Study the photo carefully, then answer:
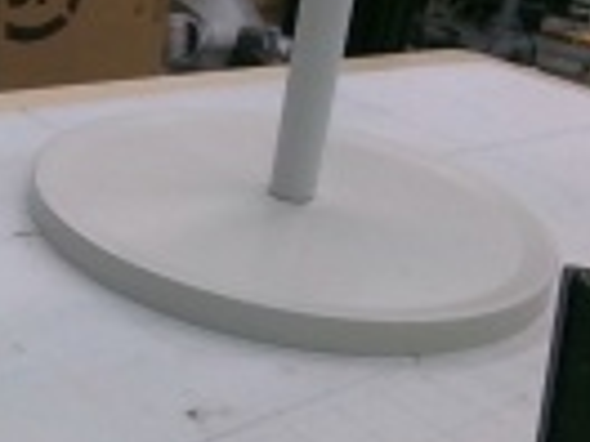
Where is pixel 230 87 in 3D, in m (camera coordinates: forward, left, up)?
(0.575, 0.040, 0.078)

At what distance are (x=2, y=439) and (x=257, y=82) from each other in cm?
38.7

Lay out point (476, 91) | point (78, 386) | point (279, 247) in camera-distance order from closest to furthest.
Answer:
1. point (78, 386)
2. point (279, 247)
3. point (476, 91)

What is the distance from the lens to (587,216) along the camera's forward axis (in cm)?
47.6

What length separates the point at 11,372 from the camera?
0.878ft

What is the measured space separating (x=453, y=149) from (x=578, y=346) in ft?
1.409

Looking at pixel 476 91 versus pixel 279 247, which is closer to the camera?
pixel 279 247

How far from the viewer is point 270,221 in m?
0.377

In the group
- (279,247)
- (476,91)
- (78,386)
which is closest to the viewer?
(78,386)

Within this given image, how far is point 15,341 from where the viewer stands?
28.4cm

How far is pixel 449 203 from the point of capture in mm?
425

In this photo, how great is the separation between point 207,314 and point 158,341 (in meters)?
0.020

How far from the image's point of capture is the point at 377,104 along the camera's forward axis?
1.933ft

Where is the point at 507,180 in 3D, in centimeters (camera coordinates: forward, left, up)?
(50.6, -10.1, 1.9)

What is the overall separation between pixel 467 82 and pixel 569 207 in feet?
0.697

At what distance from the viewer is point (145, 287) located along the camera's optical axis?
0.319m

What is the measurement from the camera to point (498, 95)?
0.658m

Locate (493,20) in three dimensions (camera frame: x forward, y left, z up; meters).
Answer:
(3.744, -0.693, 0.722)

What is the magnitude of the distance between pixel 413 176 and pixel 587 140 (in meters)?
0.190

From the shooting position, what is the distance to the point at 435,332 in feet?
1.069

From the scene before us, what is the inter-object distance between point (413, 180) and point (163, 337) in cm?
17.6
